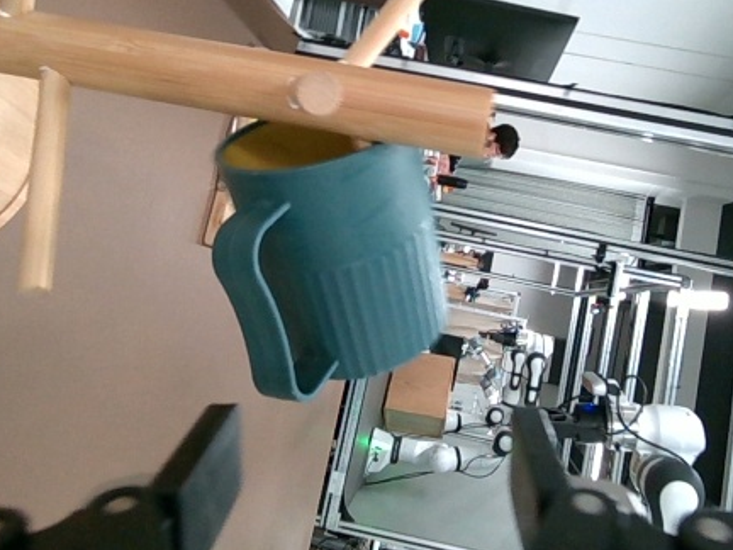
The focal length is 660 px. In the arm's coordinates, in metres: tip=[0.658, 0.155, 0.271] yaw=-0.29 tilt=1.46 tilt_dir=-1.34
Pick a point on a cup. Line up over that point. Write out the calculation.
Cup: pixel (338, 280)
Going straight down, the gripper lands: left of the image
Error right in the image ≈ 0.046 m
Error up in the image ≈ -0.034 m
Image right, in the arm's axes = (cos(yaw), sin(yaw)) = (cos(-0.29), sin(-0.29)) = (0.958, -0.286)
Image up, in the arm's axes = (-sin(yaw), cos(yaw)) = (0.286, 0.958)
Move = error right × image right + error up × image up = 0.046 × (0.958, -0.286) + (-0.034) × (0.286, 0.958) = (0.034, -0.046) m
New position = tip + move = (0.658, 0.155) + (0.034, -0.046) = (0.692, 0.109) m
Length of the move = √(0.034² + (-0.046)²) = 0.057 m
Lined up before moving (within 0.02 m)? 0.057 ≥ 0.02, so no
